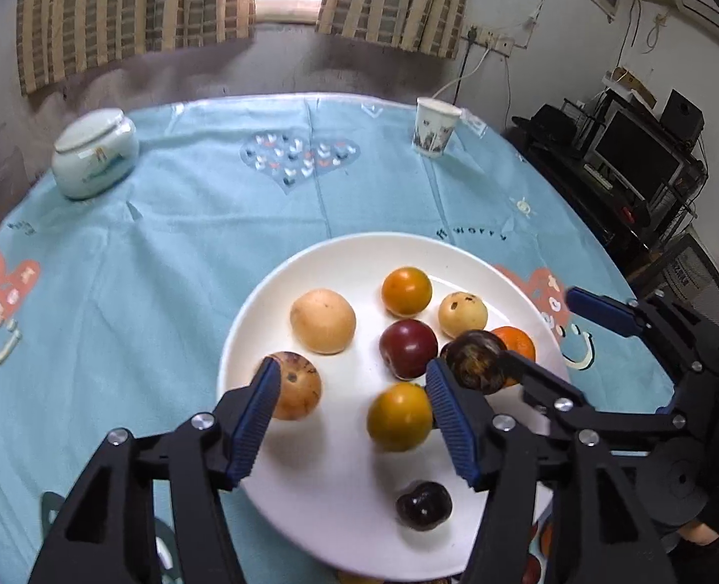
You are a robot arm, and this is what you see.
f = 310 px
[request] Which is the closer of the two, the white plate seen at <273, 466> or the blue tablecloth seen at <153, 247>?
[reply] white plate
[request] From where the camera is, is point <348, 59> the more distant one compared to point <156, 163>?
[reply] yes
[request] Given 10 cm, is point <138, 166> nearer the camera than that?
[reply] no
[request] Between the blue tablecloth seen at <153, 247> and the white plate seen at <273, 466>, how far is it (centimetres)? Just the number.
[reply] 22.2
[request] Less than 20 cm between the lens and point <323, 210>?
[reply] no
[request] Farther one, point <155, 365> or point <256, 125>?
[reply] point <256, 125>
